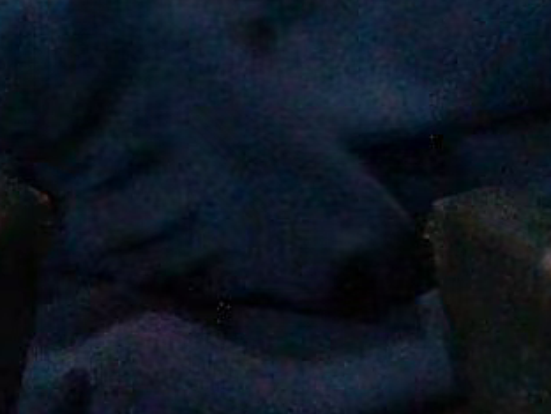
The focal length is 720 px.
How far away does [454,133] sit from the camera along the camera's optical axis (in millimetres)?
107

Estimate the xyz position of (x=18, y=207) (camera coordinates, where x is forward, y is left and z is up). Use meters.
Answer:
(0.081, 0.030, 0.000)

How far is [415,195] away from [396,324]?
0.064ft

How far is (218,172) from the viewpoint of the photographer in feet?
0.33

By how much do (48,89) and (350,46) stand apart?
0.04 metres

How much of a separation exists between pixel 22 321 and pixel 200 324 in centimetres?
3.0

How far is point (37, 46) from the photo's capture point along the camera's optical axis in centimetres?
9.0

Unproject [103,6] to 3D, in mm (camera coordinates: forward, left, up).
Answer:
(89, 22, 26)

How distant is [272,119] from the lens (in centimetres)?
9.8

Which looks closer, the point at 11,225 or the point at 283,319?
the point at 11,225

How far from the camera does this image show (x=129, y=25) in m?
0.09

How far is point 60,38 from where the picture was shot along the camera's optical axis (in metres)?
0.09

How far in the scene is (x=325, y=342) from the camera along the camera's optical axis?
0.10 metres

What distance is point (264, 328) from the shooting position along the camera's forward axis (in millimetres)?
107

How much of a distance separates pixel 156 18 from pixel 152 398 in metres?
0.05

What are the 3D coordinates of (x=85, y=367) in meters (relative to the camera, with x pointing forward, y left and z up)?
(0.100, 0.027, -0.023)

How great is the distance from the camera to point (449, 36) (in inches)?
4.07

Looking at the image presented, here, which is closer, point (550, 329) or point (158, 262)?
point (550, 329)

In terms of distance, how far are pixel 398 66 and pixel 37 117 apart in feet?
0.17

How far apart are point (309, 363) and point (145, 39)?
0.165 feet

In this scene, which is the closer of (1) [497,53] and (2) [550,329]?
(2) [550,329]
